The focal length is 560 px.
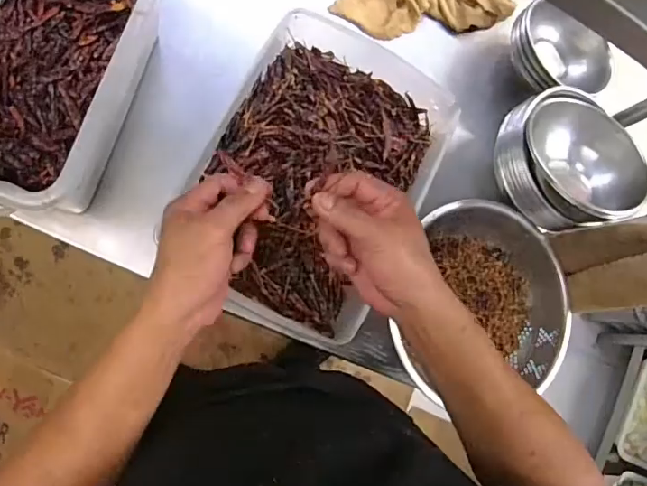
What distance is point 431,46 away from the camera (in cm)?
76.4

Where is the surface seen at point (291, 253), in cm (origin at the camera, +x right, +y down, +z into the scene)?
(-3.8, 1.2, 66.1)

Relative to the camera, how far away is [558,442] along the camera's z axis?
1.394 ft

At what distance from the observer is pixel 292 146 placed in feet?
2.192

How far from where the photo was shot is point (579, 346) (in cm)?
179.0

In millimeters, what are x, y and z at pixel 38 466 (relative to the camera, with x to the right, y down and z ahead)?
(-208, 166, 347)

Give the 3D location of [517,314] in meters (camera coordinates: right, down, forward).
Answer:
(0.257, 0.092, 0.697)

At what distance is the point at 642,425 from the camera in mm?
1413

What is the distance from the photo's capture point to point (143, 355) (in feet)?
1.349

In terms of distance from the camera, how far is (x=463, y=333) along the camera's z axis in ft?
1.509

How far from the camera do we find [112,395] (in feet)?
1.284

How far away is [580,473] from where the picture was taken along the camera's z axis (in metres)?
0.417
